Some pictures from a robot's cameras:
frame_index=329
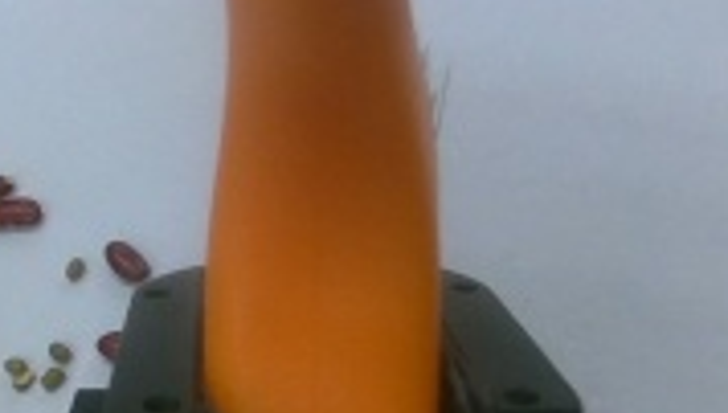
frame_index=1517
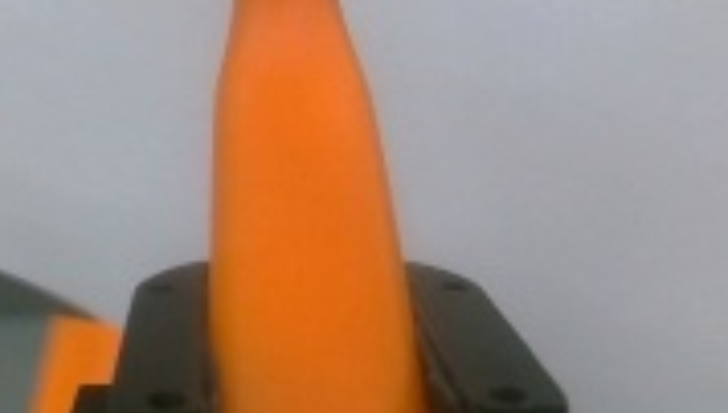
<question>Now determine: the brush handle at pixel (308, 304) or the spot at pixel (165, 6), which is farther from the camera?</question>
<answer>The spot at pixel (165, 6).</answer>
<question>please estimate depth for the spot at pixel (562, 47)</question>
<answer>0.295m.</answer>
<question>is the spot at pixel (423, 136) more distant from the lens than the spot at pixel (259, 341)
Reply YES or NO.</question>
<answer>YES.</answer>
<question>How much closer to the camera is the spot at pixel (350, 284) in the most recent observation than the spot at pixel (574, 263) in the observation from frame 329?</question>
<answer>0.115m.</answer>
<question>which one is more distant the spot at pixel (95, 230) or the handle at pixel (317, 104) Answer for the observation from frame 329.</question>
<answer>The spot at pixel (95, 230).</answer>
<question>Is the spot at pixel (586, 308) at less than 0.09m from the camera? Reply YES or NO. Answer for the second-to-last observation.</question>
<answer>NO.</answer>
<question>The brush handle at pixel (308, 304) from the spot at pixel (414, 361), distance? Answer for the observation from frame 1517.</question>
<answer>0.013m.</answer>
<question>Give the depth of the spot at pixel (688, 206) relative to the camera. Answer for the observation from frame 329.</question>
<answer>0.220m.</answer>
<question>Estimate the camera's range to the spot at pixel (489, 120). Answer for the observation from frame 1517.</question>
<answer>0.265m.</answer>
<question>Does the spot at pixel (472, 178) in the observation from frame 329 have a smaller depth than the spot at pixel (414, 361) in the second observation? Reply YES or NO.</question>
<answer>NO.</answer>
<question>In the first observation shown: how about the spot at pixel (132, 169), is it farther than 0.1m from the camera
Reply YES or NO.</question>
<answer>YES.</answer>
